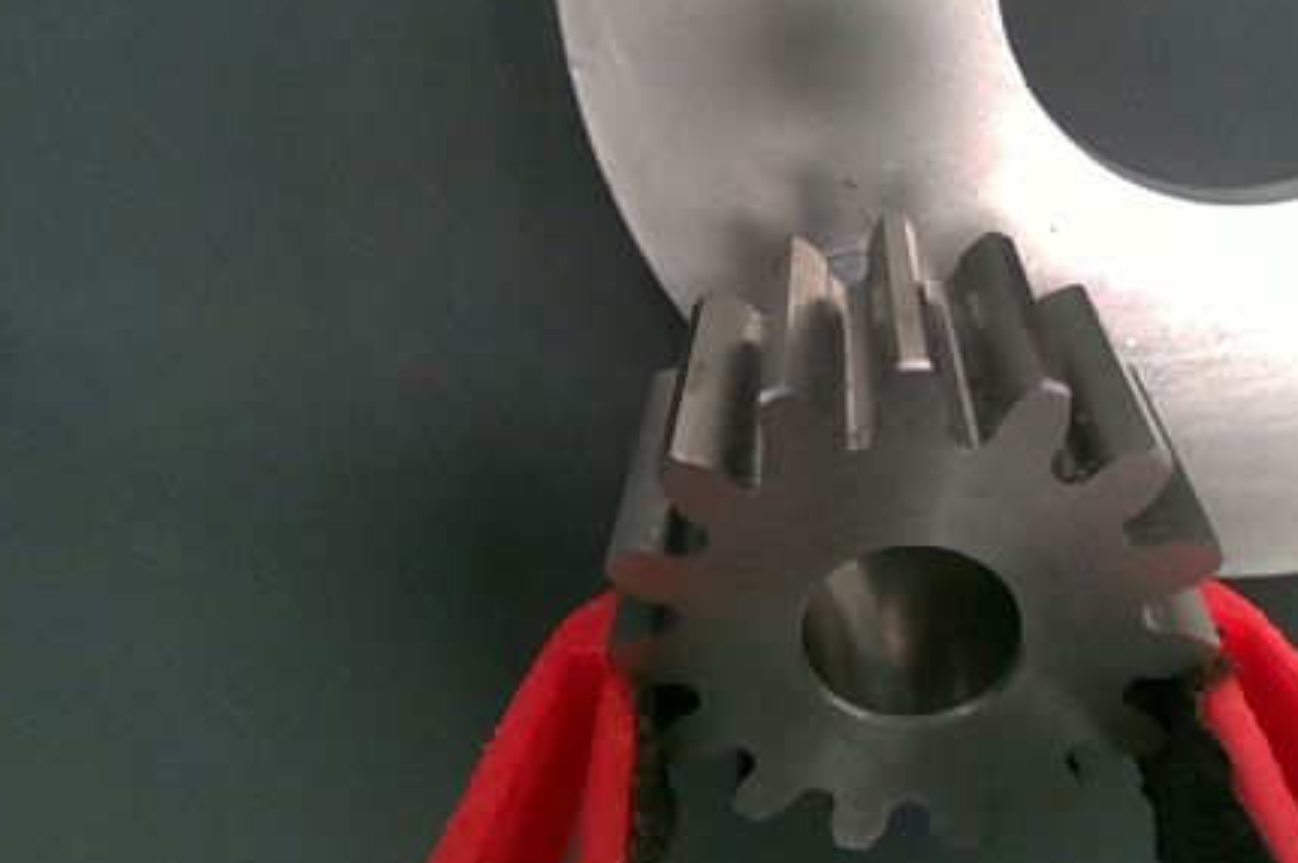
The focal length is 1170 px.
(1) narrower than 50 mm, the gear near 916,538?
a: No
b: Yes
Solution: b
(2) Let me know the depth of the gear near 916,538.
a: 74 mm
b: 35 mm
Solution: a
